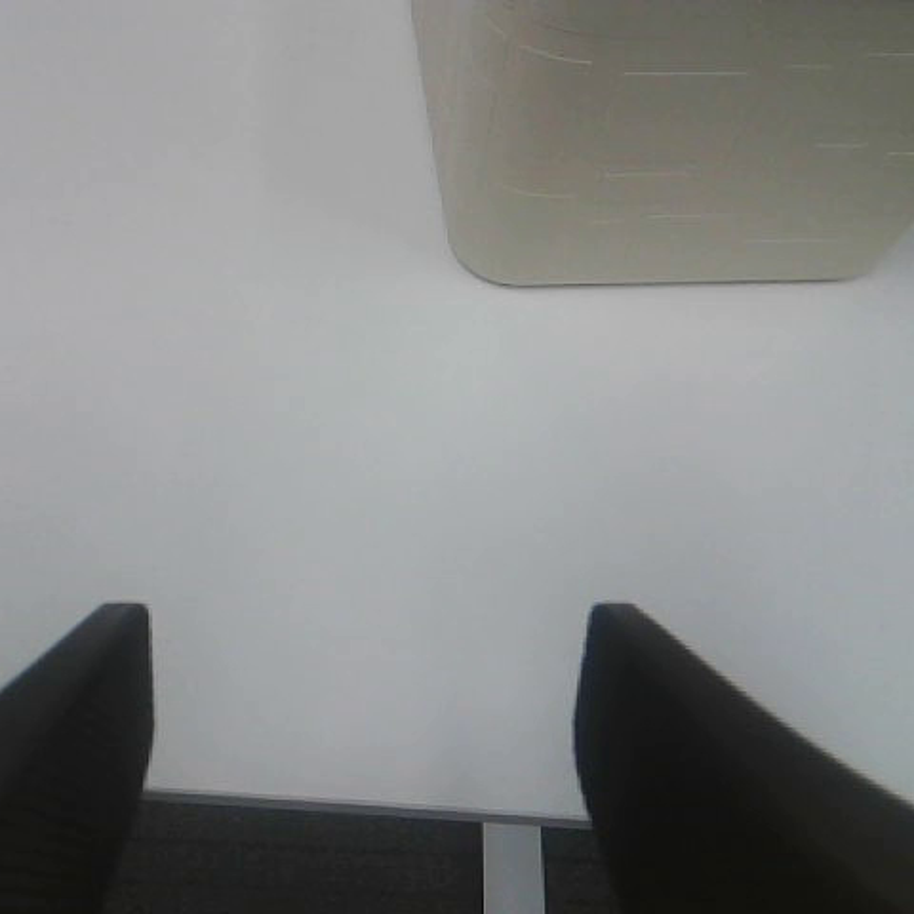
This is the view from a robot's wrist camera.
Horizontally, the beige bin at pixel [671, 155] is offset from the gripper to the right.
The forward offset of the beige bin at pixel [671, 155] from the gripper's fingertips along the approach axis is 0.290 metres.
